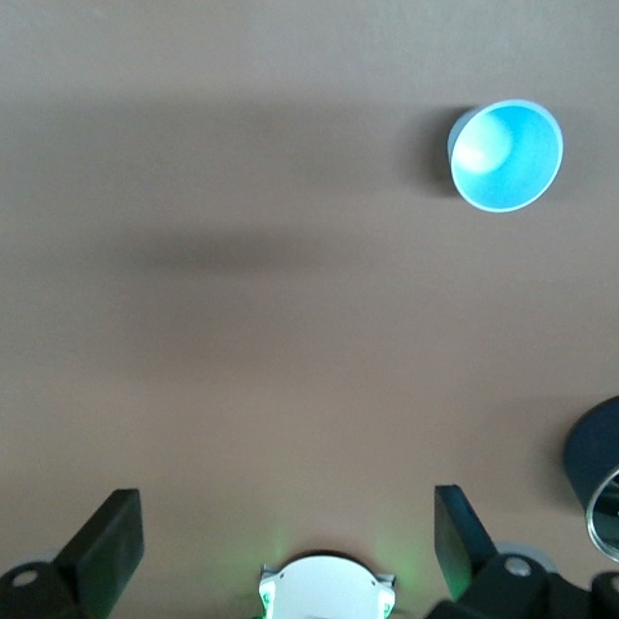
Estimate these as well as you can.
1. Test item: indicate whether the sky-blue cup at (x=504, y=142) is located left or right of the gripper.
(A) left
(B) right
B
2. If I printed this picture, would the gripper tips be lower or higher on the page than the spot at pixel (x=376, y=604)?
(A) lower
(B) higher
B
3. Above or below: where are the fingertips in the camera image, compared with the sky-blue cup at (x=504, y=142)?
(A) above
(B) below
B
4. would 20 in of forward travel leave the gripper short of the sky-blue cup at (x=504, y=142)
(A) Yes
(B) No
B
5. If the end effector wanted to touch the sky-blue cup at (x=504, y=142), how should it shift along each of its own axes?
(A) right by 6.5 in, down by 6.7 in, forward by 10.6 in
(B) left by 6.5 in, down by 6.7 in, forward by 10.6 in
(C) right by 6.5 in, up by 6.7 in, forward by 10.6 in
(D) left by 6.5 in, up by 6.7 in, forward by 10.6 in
C
